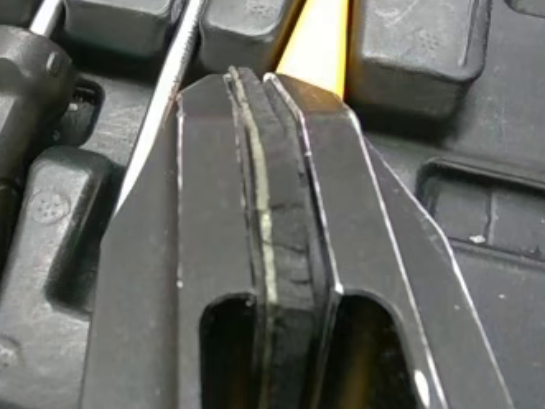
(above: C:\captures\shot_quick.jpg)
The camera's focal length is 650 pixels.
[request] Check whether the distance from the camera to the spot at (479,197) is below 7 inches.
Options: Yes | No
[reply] Yes
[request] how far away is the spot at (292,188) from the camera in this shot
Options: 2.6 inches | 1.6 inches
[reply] 2.6 inches
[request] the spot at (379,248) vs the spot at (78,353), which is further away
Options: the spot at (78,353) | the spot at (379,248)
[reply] the spot at (78,353)
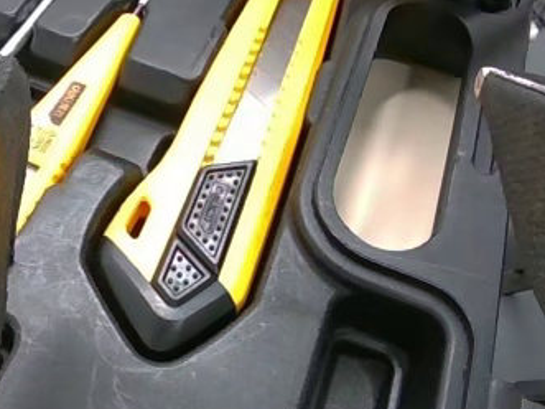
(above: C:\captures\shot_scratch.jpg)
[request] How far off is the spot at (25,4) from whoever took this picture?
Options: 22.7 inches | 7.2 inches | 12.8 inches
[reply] 7.2 inches
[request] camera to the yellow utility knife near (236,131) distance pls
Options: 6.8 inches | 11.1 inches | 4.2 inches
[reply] 6.8 inches
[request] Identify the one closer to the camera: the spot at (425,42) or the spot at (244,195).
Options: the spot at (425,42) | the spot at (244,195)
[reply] the spot at (244,195)
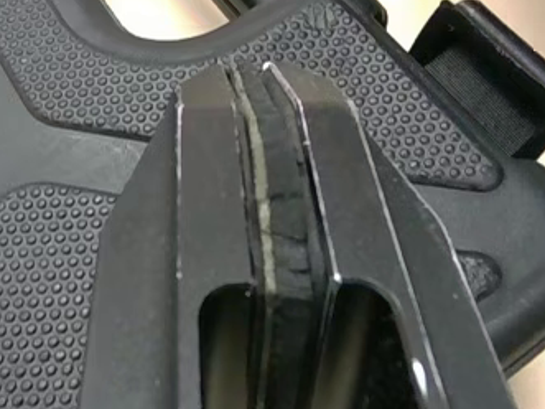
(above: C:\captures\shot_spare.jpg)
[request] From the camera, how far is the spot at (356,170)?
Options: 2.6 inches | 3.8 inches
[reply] 2.6 inches
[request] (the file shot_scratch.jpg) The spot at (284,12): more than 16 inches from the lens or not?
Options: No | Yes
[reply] No
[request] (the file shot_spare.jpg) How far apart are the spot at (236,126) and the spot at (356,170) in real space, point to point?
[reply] 0.6 inches
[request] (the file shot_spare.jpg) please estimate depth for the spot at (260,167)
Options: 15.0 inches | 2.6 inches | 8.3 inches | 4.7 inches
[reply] 2.6 inches
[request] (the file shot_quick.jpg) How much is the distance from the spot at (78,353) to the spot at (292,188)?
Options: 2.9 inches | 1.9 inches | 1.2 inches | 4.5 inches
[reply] 1.9 inches
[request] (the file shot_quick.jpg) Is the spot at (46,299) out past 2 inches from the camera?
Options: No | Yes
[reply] Yes
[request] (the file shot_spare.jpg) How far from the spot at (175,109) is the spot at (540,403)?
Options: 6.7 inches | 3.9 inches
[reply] 3.9 inches
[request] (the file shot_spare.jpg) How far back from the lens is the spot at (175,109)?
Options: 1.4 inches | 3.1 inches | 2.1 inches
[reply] 3.1 inches
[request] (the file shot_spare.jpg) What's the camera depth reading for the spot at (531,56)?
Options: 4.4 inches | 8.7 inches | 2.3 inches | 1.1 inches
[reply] 4.4 inches
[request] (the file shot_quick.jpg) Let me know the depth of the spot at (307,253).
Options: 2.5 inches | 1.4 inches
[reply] 2.5 inches
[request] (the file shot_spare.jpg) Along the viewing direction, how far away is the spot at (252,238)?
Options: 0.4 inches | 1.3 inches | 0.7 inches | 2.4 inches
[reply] 2.4 inches
